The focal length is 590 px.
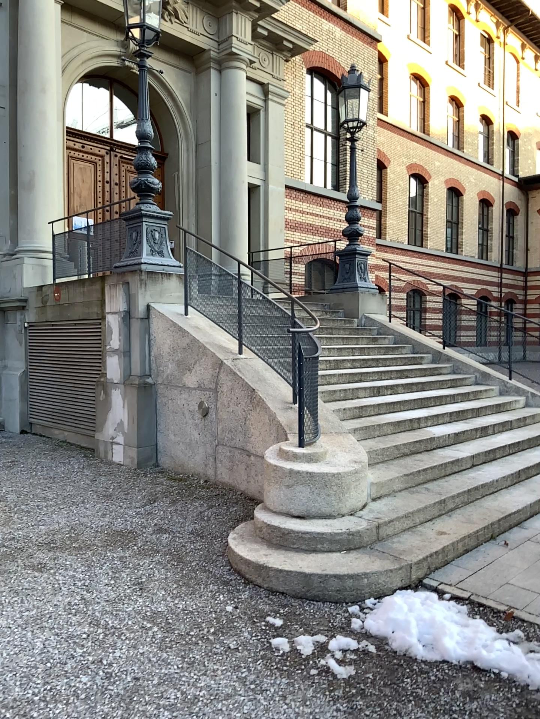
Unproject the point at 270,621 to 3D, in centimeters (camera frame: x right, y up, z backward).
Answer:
(1, -150, -332)

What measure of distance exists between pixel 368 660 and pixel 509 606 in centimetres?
107

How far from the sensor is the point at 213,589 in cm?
367

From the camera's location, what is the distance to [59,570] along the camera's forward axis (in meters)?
3.85

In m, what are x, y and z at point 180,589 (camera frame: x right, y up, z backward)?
(-0.55, -1.46, -3.65)

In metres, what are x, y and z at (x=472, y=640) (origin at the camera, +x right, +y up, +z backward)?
(1.08, -1.53, -3.14)

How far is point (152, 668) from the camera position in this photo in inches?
111

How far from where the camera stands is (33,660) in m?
2.88

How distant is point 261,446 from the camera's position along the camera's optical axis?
4.80 metres

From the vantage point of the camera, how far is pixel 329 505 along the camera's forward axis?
13.9ft

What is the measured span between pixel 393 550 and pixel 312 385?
140 centimetres

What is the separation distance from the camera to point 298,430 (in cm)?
466

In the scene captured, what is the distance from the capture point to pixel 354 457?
14.7 ft

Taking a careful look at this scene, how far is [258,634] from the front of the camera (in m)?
3.17
